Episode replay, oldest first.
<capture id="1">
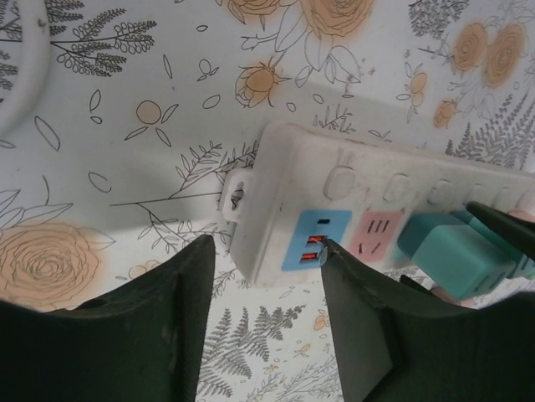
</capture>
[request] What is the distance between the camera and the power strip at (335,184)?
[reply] About 14.9 centimeters
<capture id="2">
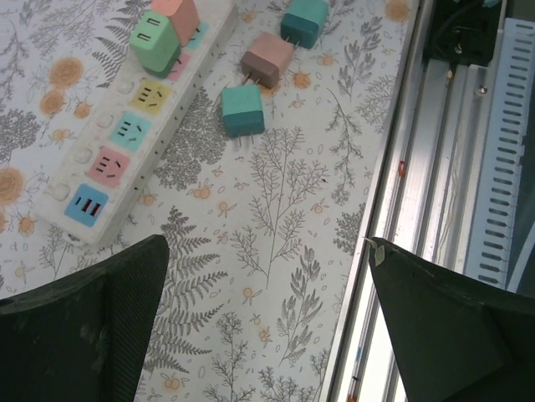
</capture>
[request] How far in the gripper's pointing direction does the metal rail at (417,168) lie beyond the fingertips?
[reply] About 16.1 centimeters
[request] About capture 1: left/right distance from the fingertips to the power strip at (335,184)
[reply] Right 3.1 centimeters
